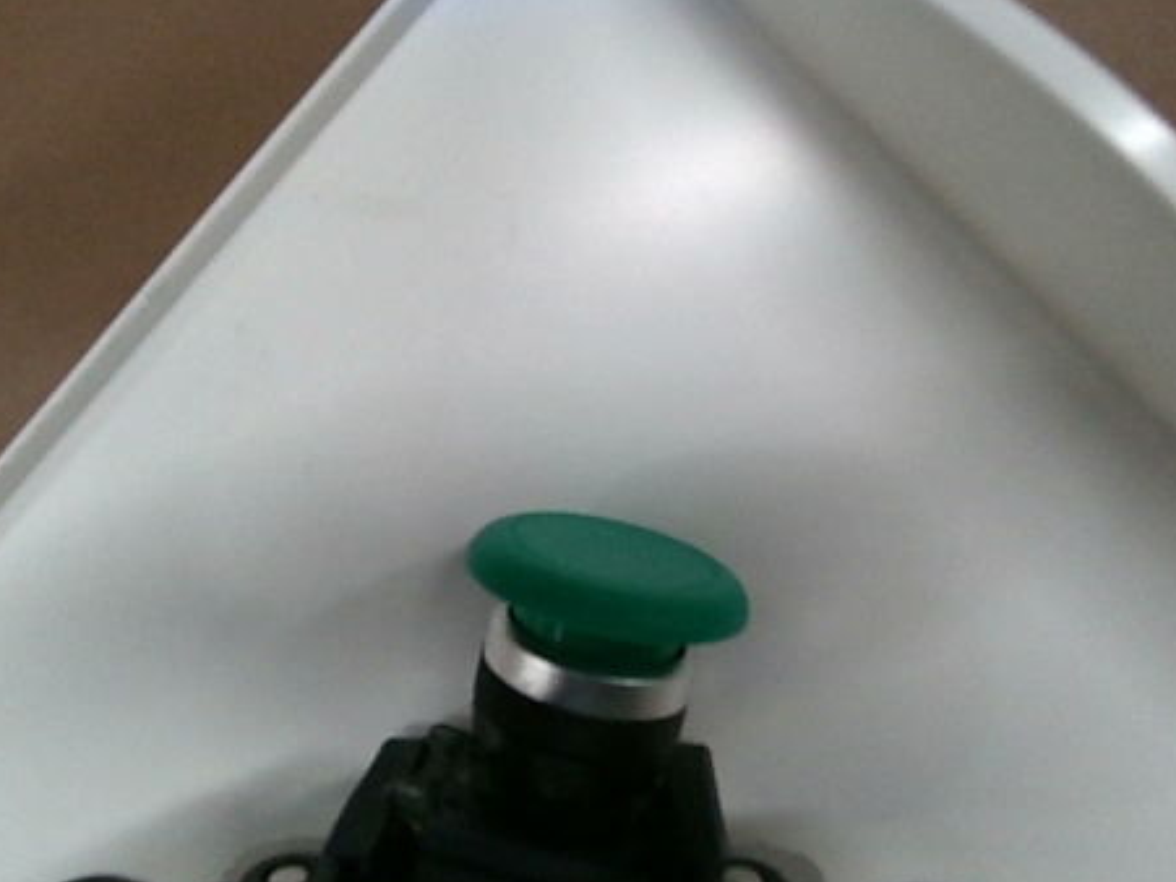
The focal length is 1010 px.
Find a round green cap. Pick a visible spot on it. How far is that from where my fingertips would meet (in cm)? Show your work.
Where the fingertips would meet: pixel (550, 804), depth ≈ 16.4 cm
Round green cap: pixel (606, 596), depth ≈ 14.7 cm
Ahead = object depth - fingertip depth = 14.7 - 16.4 = -1.7 cm
Right of the fingertips ≈ 0.9 cm
Down from the fingertips ≈ -3.7 cm
Total distance = √(ahead² + right² + down²) = √((-1.7)² + 0.9² + (-3.7)²) = 4.2 cm
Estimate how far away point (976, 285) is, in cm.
14.4
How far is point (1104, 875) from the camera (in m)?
0.173
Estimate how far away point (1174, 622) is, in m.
0.150
